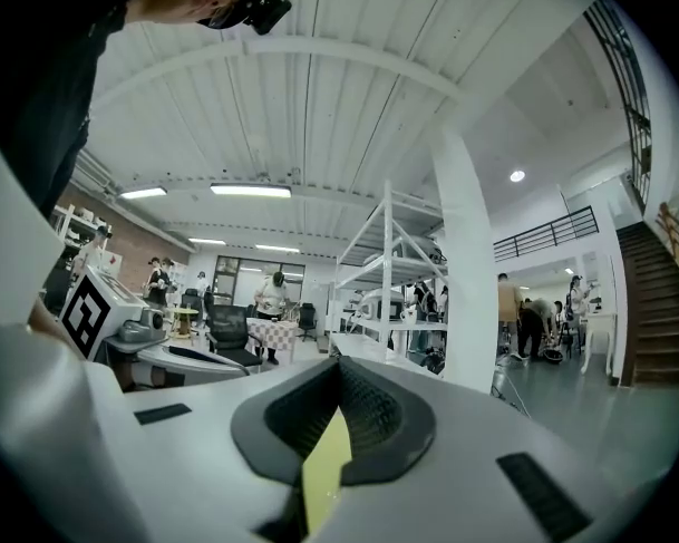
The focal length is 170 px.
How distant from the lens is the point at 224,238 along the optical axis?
425.6 cm

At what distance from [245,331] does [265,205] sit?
2.343 m

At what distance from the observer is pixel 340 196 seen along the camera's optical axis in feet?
8.245

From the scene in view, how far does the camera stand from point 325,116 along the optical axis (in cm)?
133.1

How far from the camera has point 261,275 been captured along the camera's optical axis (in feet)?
16.051

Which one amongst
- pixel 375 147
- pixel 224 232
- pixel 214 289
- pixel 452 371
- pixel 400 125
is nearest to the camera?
pixel 452 371

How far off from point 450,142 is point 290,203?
2.633 meters

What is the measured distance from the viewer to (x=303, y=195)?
7.928ft

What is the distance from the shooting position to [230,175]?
212.9cm

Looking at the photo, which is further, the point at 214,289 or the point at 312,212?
the point at 214,289

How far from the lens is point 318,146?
171.3 centimetres

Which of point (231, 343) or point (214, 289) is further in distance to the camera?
point (214, 289)

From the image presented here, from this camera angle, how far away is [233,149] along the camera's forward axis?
5.473ft

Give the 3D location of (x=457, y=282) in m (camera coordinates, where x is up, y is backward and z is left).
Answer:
(-0.068, -0.909, -0.725)

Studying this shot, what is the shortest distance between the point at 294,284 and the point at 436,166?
469.2 cm

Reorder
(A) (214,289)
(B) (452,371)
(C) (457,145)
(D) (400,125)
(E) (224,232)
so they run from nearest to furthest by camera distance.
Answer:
1. (B) (452,371)
2. (C) (457,145)
3. (D) (400,125)
4. (E) (224,232)
5. (A) (214,289)

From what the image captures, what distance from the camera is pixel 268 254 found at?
504.2cm

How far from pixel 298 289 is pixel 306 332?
1.384 m

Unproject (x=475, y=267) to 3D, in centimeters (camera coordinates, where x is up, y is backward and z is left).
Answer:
(2.7, -82.7, -79.4)

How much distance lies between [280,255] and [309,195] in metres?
3.098

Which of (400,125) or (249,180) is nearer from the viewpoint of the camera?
(400,125)

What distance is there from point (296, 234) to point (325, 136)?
2.944 metres

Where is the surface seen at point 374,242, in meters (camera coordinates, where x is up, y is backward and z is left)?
(0.328, -1.861, -0.390)
